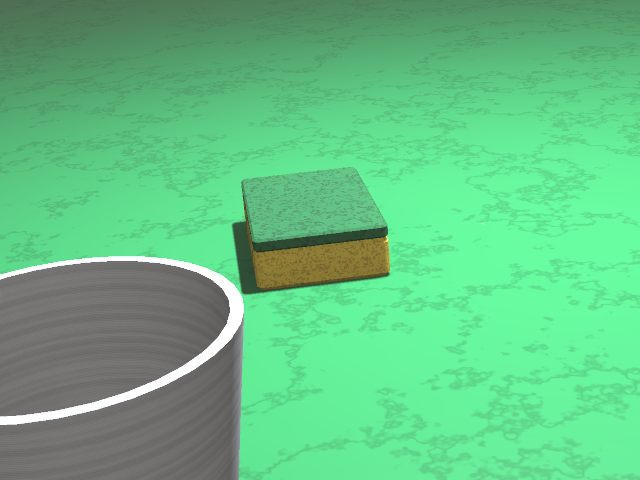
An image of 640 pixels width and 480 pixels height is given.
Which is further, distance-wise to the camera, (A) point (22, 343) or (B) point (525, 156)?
(B) point (525, 156)

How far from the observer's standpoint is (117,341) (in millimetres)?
257

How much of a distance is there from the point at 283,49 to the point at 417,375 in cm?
66.2

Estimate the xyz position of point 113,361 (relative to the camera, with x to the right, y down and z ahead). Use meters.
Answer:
(-0.052, 0.031, 0.258)

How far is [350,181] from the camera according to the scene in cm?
50.3

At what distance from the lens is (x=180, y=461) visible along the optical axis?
0.659ft

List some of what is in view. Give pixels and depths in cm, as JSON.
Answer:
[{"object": "sponge", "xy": [314, 228], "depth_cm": 44.5}]

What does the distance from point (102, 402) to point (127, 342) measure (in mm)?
71

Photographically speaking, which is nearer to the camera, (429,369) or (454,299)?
(429,369)

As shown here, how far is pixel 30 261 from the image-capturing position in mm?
503

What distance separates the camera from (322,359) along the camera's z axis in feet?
1.256

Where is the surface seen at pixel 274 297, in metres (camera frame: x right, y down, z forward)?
(-0.020, 0.025, 0.439)

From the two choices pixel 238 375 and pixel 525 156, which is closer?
pixel 238 375

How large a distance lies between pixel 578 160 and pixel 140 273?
1.274 ft

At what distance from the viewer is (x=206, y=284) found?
0.238m

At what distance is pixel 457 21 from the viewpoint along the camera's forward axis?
41.38 inches

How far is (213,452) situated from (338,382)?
0.521 feet

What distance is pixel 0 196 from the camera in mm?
608
